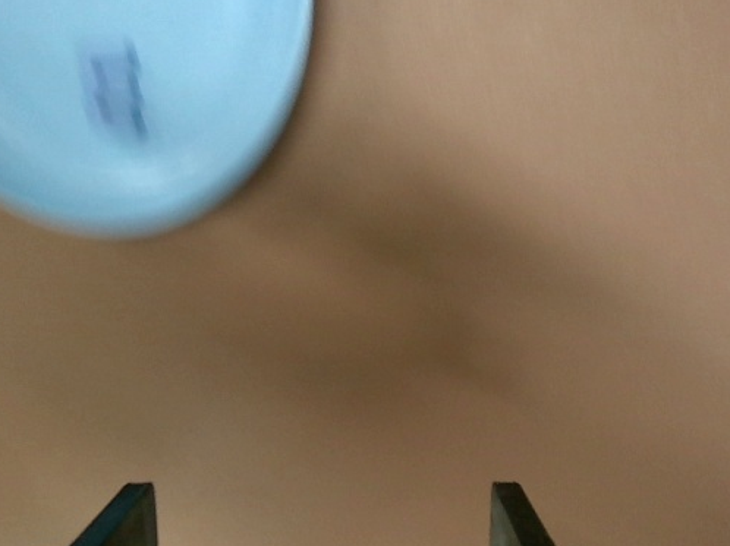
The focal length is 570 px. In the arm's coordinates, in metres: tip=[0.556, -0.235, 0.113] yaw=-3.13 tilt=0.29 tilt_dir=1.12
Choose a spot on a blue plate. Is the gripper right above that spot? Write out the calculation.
Blue plate: at (103, 72)
Where the gripper would land: (371, 327)
Gap right in the picture ≈ -0.115 m
Gap up in the picture ≈ 0.117 m
Picture right, in the arm's axes = (cos(yaw), sin(yaw)) = (cos(-3.13), sin(-3.13)) = (-1.000, -0.012)
Picture up, in the arm's axes = (-sin(yaw), cos(yaw)) = (0.012, -1.000)
Move = gap right × picture right + gap up × picture up = -0.115 × (-1.000, -0.012) + 0.117 × (0.012, -1.000) = (0.116, -0.116) m
Target = tip + move = (0.556, -0.235) + (0.116, -0.116) = (0.672, -0.351) m
Distance to move = √(0.116² + (-0.116)²) = 0.164 m
Lined up (within 0.02 m)? 0.164 ≥ 0.02, so no
